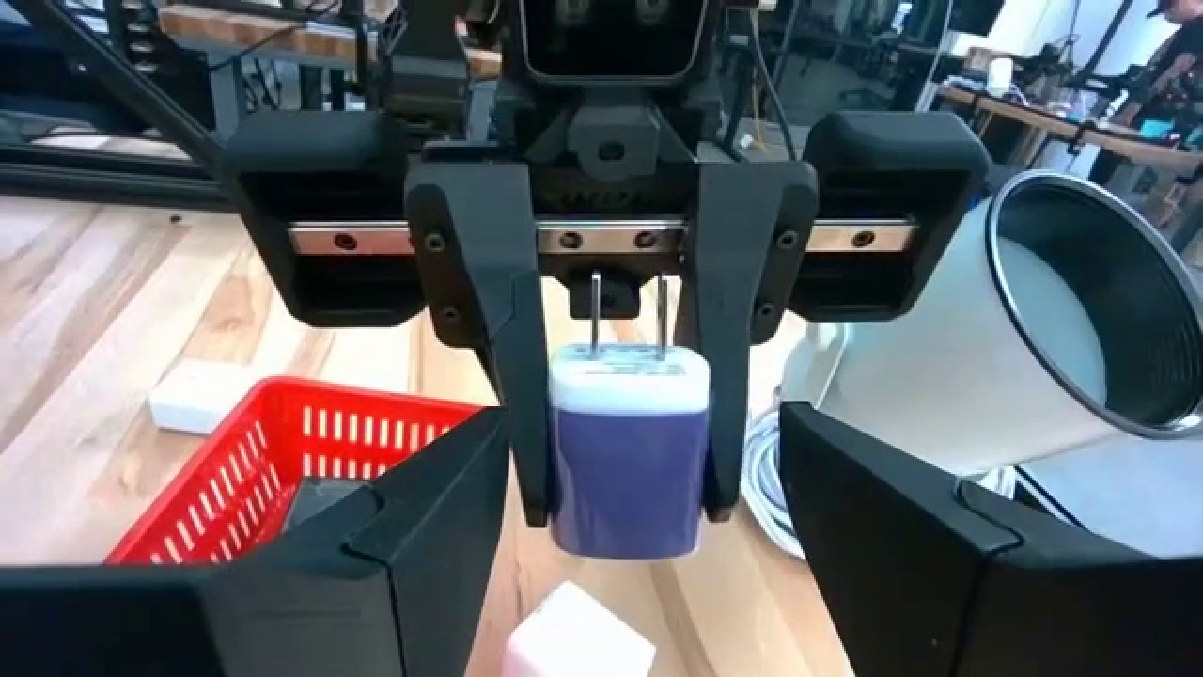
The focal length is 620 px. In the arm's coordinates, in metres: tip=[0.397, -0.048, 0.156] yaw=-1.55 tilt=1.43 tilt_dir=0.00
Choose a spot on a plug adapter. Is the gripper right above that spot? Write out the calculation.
Plug adapter: at (630, 452)
Where the gripper would land: (658, 437)
Offset right in the picture ~ -0.006 m
Offset up in the picture ~ -0.006 m
Picture right, in the arm's axes = (cos(yaw), sin(yaw)) = (cos(-1.55), sin(-1.55)) = (0.021, -1.000)
Picture up, in the arm's axes = (-sin(yaw), cos(yaw)) = (1.000, 0.021)
Move = offset right * picture right + offset up * picture up = -0.006 * (0.021, -1.000) + (-0.006) * (1.000, 0.021) = (-0.006, 0.006) m
Target = tip + move = (0.397, -0.048) + (-0.006, 0.006) = (0.391, -0.042) m
Distance to move = sqrt((-0.006)**2 + 0.006**2) = 0.008 m
Lined up (within 0.02 m)? 0.008 < 0.02, so yes
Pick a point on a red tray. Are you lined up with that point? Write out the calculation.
Red tray: at (228, 488)
Where the gripper would land: (658, 437)
Offset right in the picture ~ -0.145 m
Offset up in the picture ~ 0.097 m, after correcting for the viewing angle (in raw pixels, the point is below the landing spot)
Picture right, in the arm's axes = (cos(yaw), sin(yaw)) = (cos(-1.55), sin(-1.55)) = (0.021, -1.000)
Picture up, in the arm's axes = (-sin(yaw), cos(yaw)) = (1.000, 0.021)
Move = offset right * picture right + offset up * picture up = -0.145 * (0.021, -1.000) + 0.097 * (1.000, 0.021) = (0.094, 0.147) m
Target = tip + move = (0.397, -0.048) + (0.094, 0.147) = (0.491, 0.099) m
Distance to move = sqrt(0.094**2 + 0.147**2) = 0.174 m
Lined up (within 0.02 m)? 0.174 >= 0.02, so no
